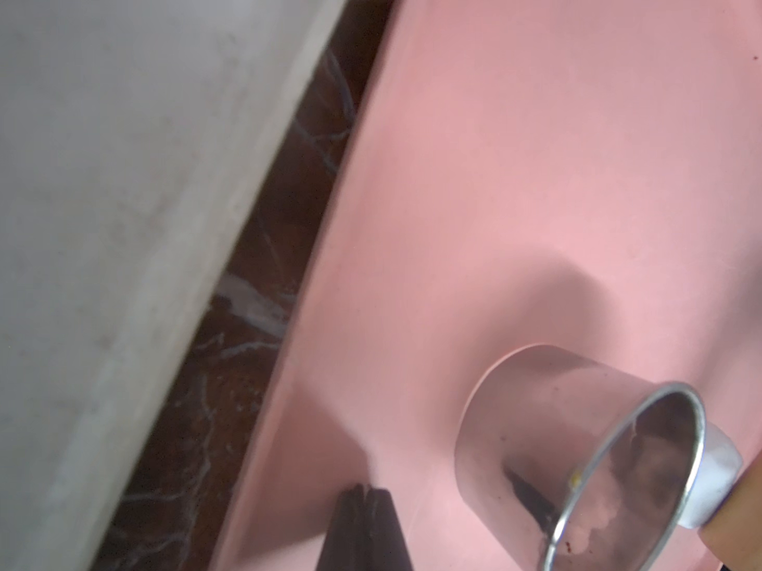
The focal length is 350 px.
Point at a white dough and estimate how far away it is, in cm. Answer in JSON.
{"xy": [715, 487], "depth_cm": 15.4}
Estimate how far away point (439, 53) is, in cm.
7.4
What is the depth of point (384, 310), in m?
0.086
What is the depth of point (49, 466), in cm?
6.1
